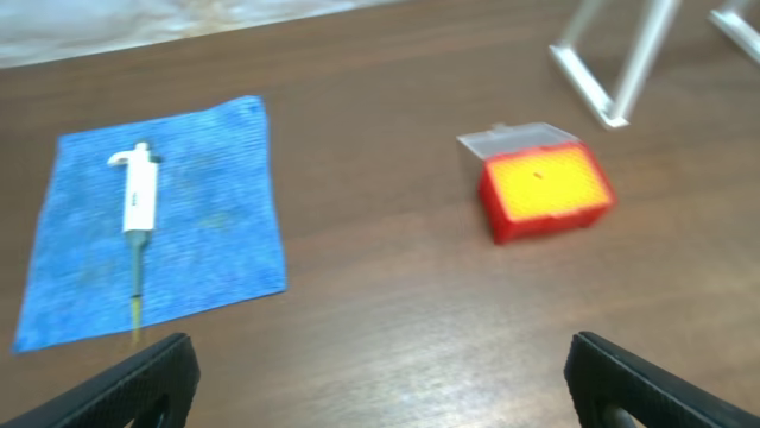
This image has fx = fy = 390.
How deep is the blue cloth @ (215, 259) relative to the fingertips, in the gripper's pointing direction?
around 298 mm
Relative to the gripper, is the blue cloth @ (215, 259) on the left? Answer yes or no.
yes
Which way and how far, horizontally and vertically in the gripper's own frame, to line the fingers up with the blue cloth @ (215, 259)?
204 mm left, 175 mm down
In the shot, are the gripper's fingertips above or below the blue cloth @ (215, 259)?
below
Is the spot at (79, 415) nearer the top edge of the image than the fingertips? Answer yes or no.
no
